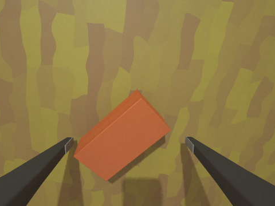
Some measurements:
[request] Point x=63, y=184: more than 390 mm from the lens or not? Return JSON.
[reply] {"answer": false}
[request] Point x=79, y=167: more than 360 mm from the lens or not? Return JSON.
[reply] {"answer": false}
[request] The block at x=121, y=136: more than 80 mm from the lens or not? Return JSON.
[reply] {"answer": true}
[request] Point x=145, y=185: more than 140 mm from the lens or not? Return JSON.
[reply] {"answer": true}
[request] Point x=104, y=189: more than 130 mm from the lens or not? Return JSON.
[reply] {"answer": true}
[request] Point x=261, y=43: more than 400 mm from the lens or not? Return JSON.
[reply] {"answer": false}
